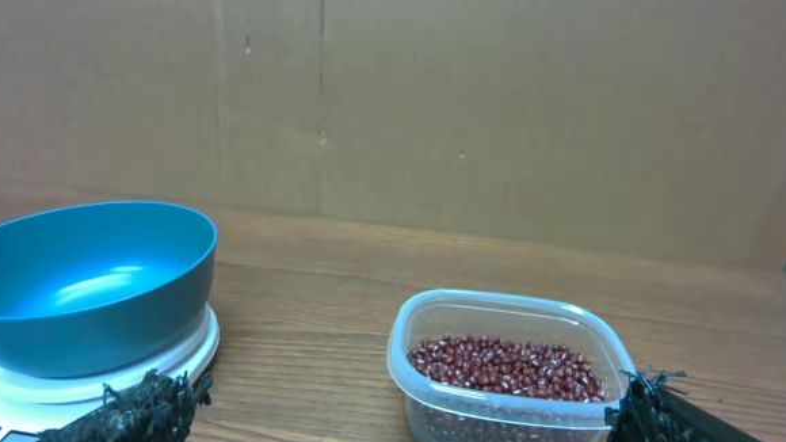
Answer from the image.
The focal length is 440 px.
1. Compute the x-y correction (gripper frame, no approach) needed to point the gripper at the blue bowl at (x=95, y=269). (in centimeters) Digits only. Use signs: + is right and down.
-27.1, 10.8
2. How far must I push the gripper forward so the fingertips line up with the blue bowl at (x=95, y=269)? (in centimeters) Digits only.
25.6
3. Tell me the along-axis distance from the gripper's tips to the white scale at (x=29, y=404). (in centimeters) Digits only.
13.2
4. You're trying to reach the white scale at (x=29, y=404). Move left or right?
left
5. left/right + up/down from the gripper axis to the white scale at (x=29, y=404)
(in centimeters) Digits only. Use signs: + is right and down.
-24.0, 13.7
